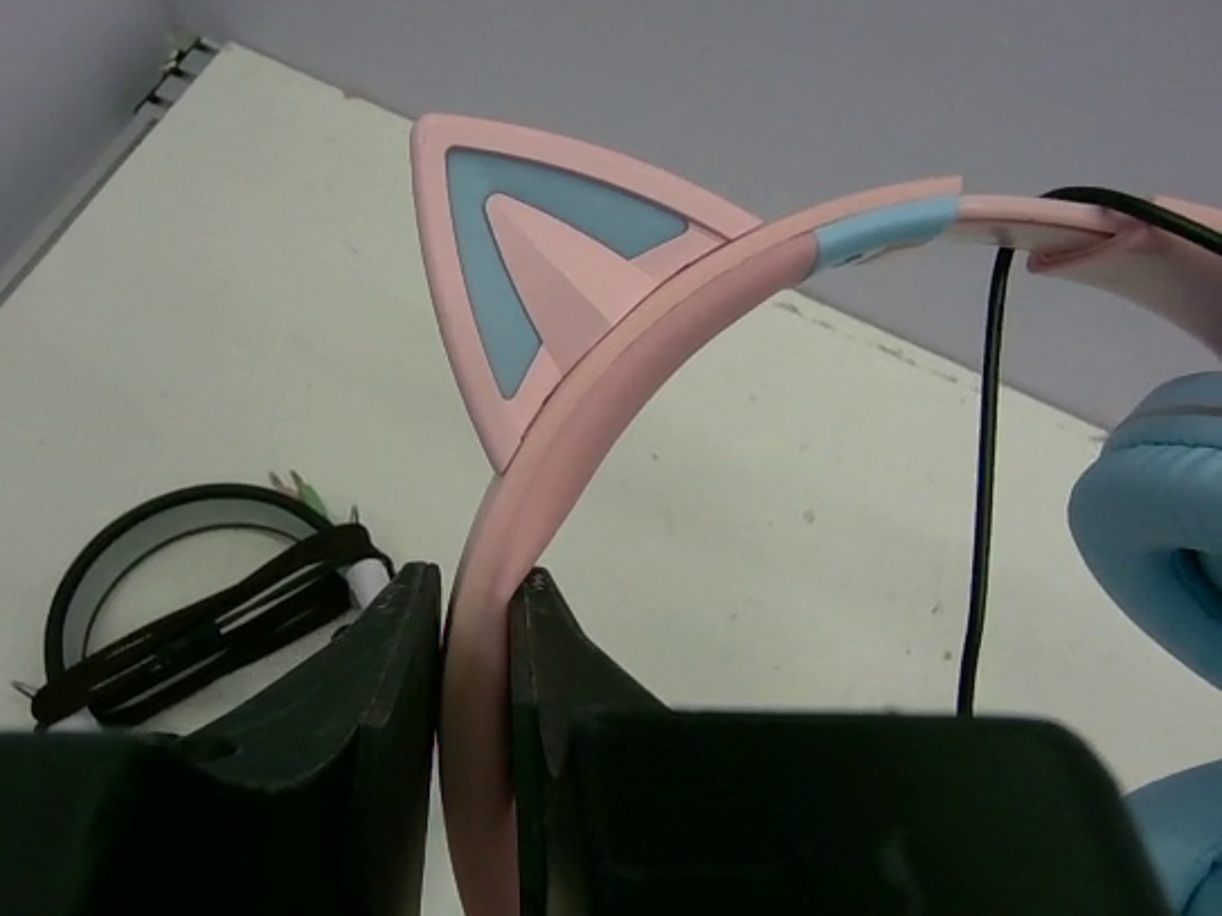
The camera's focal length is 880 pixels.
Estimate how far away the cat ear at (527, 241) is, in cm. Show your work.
True size ≈ 4.2 cm
Opposite edges: (416, 126), (610, 327)
Size in pixels = √((610 − 416)² + (327 − 126)²) = 279 px
Depth = focal length × true size ÷ size in pixels = 880 × 4.2 ÷ 279 = 13.2 cm
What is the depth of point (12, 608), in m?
0.415
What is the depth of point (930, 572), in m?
0.519
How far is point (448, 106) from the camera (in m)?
0.577
